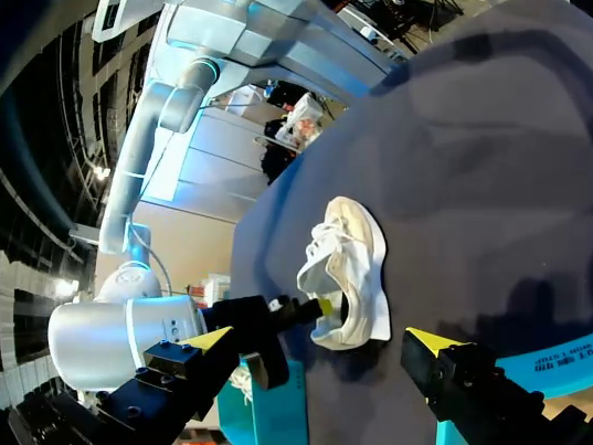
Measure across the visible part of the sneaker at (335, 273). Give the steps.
True size ~ 13.6 cm
Endpoints: (297, 275), (379, 271)
Size in the image = sqrt((379 - 297)**2 + (275 - 271)**2) = 82 px
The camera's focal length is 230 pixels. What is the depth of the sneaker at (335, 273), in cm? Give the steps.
Depth = focal length * true size / size in the image = 230 * 13.6 / 82 = 38.1 cm
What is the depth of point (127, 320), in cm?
15.6
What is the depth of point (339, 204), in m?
0.433
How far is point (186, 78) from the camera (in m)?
0.477
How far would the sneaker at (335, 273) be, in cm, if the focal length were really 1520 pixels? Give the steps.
Depth = focal length * true size / size in the image = 1520 * 13.6 / 82 = 252.1 cm
